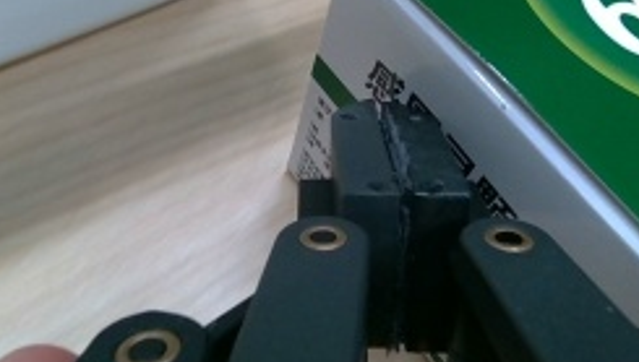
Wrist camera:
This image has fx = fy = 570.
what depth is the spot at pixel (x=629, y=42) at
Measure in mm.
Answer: 94 millimeters
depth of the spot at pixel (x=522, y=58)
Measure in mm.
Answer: 89 millimeters
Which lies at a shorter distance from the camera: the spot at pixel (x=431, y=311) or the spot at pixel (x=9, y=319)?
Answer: the spot at pixel (x=431, y=311)
